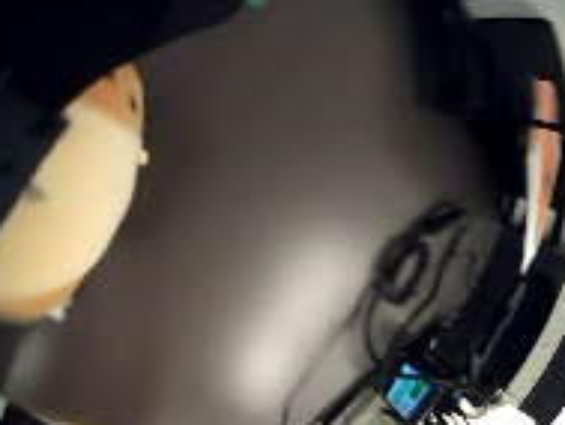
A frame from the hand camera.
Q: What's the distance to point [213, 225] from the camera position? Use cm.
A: About 14.8 centimeters.
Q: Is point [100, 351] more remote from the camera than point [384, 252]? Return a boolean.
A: False
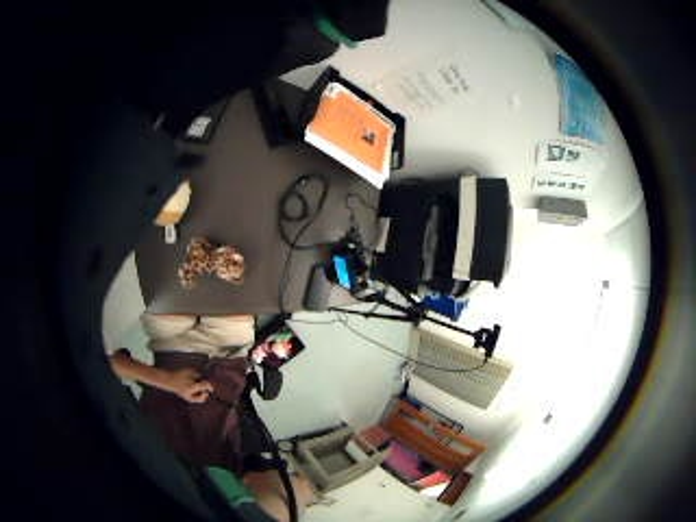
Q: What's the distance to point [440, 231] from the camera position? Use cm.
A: About 83.6 centimeters.
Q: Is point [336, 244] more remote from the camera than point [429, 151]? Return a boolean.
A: False
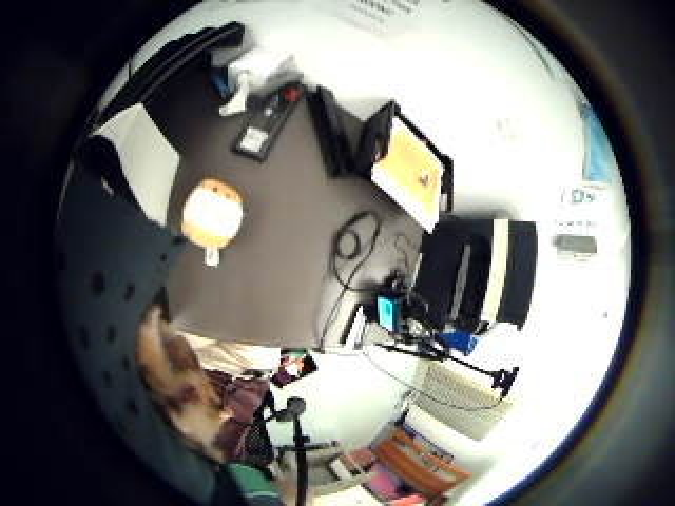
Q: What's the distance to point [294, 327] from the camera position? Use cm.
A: About 37.3 centimeters.
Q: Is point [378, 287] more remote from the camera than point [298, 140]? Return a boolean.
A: True
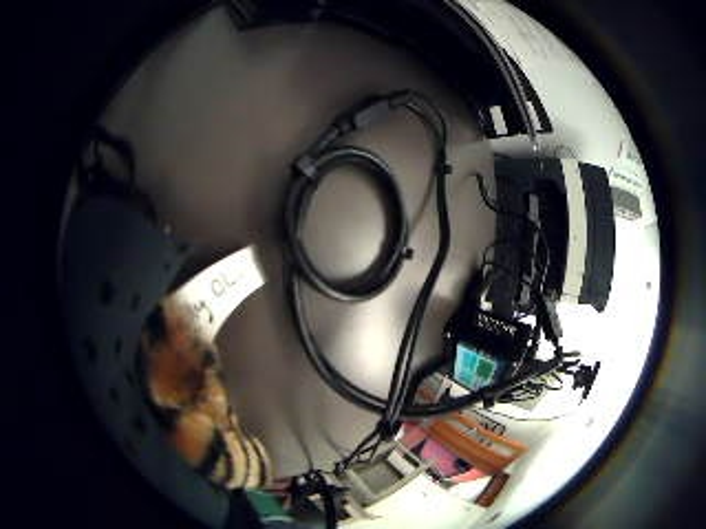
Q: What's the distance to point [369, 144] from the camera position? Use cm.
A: About 10.7 centimeters.
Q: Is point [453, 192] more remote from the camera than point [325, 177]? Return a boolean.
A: True
